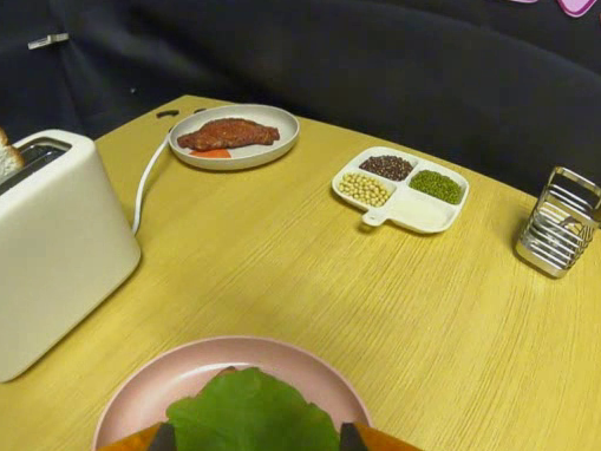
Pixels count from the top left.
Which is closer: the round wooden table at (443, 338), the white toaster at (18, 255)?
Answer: The white toaster
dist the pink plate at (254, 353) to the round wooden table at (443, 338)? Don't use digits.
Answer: Seventeen centimetres
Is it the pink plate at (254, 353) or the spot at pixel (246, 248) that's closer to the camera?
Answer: The pink plate at (254, 353)
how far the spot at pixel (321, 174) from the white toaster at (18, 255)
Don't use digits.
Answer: Thirty-nine centimetres
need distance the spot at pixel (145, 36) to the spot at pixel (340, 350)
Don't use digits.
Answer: Eighty-five centimetres
